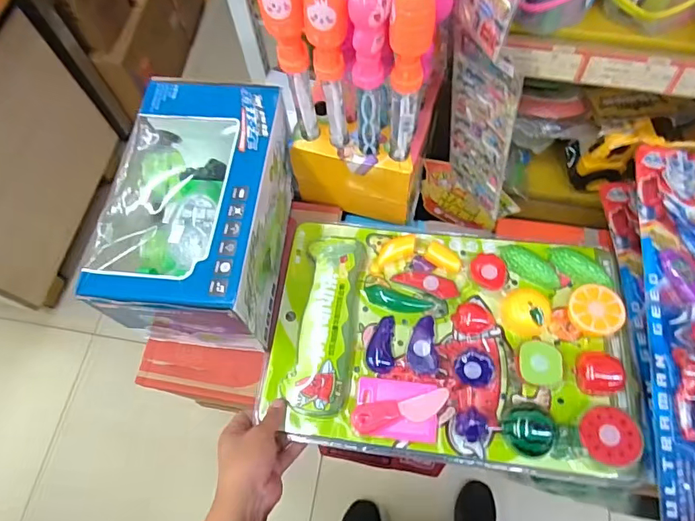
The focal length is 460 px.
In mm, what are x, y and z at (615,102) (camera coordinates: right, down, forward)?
(367, -217, 638)

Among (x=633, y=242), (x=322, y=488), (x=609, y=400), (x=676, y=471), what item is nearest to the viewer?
(x=676, y=471)

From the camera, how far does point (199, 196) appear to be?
1.805ft

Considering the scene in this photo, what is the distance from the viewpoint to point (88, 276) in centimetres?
46.3

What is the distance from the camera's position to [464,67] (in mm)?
483

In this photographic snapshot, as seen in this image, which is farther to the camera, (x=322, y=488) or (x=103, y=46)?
(x=103, y=46)

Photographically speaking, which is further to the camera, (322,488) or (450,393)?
(322,488)

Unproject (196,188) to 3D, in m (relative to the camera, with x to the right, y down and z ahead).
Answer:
(-0.181, -0.086, 0.558)

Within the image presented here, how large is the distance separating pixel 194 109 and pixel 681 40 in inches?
20.79

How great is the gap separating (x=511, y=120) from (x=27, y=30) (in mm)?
1369

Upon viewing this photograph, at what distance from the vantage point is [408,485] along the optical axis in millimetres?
1311

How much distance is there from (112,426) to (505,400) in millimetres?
1412

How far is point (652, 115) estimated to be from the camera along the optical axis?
63.6cm

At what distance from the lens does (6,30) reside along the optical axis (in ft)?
3.858

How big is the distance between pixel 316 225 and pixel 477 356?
282 millimetres

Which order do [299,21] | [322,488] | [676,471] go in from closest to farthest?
[299,21], [676,471], [322,488]

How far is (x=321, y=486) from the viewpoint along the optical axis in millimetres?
1329

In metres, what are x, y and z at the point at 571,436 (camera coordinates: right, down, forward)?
(0.247, 0.194, 0.513)

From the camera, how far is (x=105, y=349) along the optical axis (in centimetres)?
153.4

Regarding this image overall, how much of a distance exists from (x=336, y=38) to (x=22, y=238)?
4.446 feet

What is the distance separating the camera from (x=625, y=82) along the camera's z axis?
1.615 ft

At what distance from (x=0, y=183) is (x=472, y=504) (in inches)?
61.70

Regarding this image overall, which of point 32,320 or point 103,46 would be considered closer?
point 103,46
